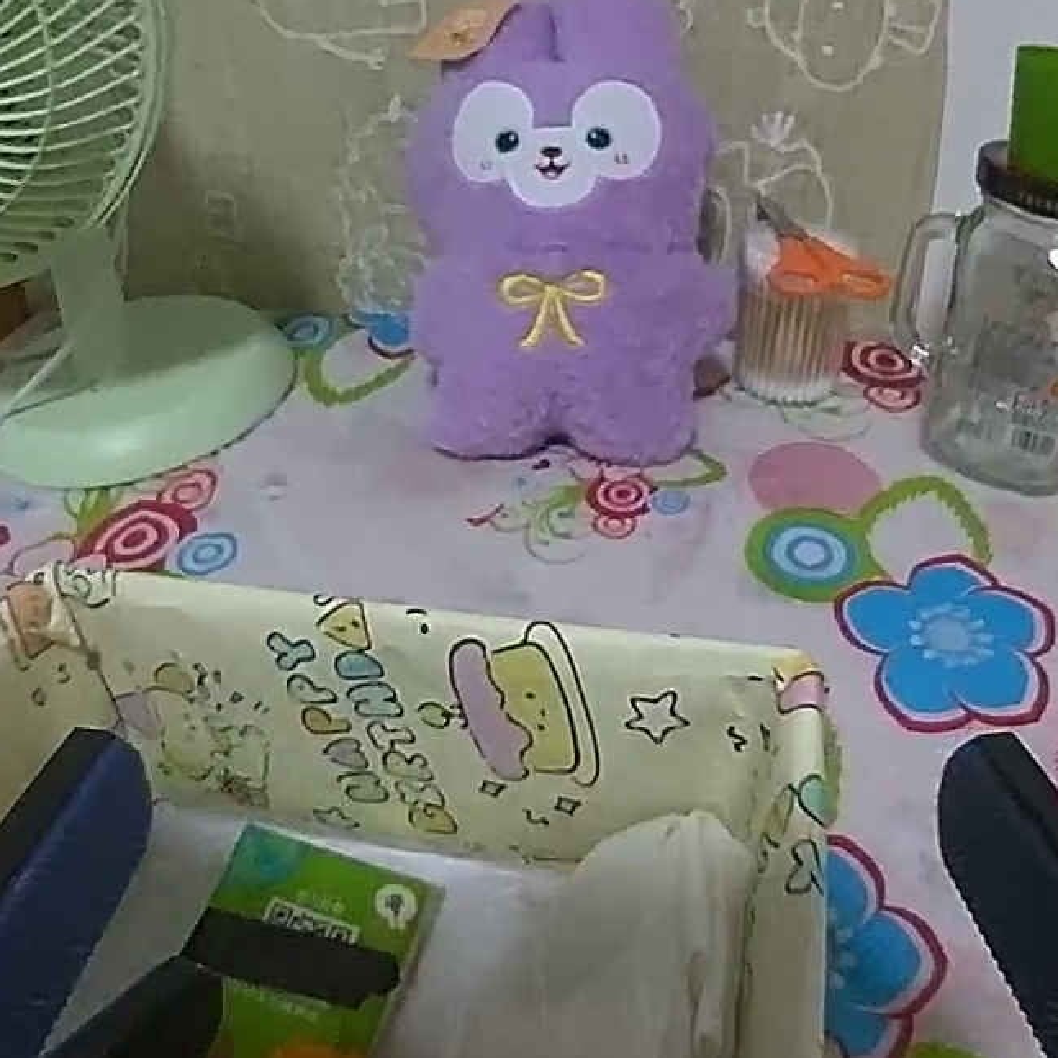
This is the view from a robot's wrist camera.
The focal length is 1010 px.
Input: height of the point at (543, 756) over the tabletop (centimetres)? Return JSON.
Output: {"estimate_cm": 6.4}
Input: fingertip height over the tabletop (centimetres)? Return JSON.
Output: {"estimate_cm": 14.7}
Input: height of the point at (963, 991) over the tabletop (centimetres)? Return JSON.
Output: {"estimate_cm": 0.0}
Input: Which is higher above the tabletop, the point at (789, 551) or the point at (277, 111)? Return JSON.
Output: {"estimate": "point at (277, 111)"}
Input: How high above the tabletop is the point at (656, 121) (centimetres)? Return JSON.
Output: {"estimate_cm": 13.4}
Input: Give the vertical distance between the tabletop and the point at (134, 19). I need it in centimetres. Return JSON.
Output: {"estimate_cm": 20.8}
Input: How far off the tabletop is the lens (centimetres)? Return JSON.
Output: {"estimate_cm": 25.0}
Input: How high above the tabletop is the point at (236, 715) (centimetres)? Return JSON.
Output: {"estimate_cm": 6.4}
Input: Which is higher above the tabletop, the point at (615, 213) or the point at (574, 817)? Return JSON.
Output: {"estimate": "point at (615, 213)"}
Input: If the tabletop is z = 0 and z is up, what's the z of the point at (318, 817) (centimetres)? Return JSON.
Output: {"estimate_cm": 2.7}
